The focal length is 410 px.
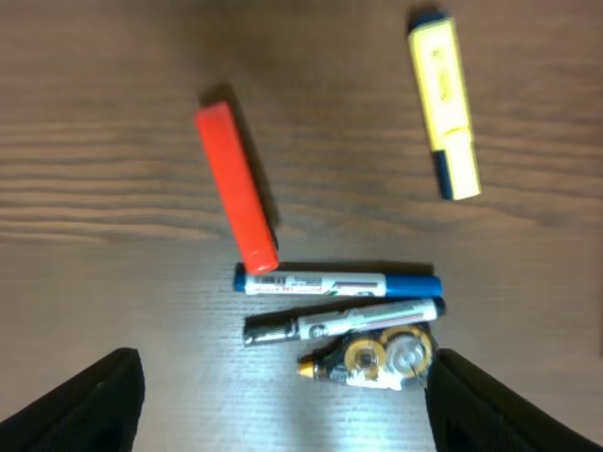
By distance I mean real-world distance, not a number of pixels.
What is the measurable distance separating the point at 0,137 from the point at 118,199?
3.42 inches

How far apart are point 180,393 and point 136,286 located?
86 mm

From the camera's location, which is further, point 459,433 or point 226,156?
point 226,156

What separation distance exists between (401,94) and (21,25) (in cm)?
24.7

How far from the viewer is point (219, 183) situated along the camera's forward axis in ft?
0.78

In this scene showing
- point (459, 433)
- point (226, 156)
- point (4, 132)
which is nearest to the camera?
point (459, 433)

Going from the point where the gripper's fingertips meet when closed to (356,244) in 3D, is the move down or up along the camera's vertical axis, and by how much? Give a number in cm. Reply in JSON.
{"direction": "up", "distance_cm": 2.1}

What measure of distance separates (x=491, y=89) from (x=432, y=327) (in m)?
0.17

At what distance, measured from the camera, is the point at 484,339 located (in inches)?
11.81

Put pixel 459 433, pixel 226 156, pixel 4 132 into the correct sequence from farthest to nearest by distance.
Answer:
pixel 4 132, pixel 226 156, pixel 459 433

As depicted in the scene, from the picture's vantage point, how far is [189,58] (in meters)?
0.26

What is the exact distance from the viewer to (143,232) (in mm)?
273

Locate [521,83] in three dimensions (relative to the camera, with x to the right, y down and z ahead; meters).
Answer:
(0.144, -0.093, 0.273)

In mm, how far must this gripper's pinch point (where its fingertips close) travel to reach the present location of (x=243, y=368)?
213

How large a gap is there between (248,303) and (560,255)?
0.22 m

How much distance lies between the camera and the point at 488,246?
0.29 m

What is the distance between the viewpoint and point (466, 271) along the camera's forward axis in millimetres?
291

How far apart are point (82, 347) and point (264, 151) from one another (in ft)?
0.63

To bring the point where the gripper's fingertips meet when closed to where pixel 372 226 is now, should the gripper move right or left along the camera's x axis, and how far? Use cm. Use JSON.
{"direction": "right", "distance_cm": 5.4}

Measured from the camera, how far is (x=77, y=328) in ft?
0.92

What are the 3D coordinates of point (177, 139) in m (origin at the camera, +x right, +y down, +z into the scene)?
(-0.082, -0.057, 0.265)

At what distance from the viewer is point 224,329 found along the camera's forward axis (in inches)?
11.31

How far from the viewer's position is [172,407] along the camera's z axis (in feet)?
0.97

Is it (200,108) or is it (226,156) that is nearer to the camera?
(226,156)

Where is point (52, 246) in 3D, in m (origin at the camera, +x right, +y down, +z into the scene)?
(-0.172, 0.014, 0.271)

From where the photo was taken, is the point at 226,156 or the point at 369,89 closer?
the point at 226,156

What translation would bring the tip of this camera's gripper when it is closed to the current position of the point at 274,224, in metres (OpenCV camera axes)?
(-0.013, -0.035, 0.182)
